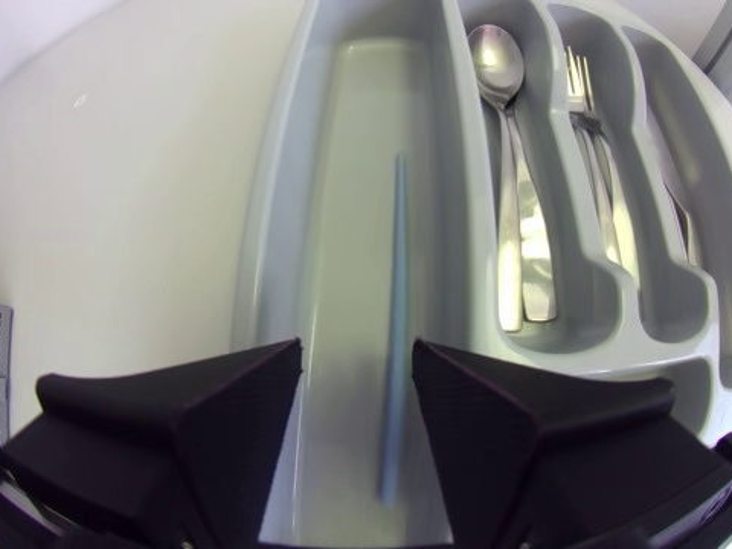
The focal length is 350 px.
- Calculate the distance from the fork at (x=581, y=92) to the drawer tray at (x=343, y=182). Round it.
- About 7 inches
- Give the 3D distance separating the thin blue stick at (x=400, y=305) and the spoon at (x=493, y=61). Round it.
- About 7 inches
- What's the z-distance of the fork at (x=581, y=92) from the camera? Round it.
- About 7 inches
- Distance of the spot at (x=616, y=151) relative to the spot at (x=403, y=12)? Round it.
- About 7 inches
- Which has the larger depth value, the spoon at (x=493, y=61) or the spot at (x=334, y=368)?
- The spoon at (x=493, y=61)
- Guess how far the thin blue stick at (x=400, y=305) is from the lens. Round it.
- About 6 inches
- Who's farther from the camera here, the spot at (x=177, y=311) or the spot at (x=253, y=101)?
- The spot at (x=253, y=101)
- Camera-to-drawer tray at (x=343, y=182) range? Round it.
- About 7 inches
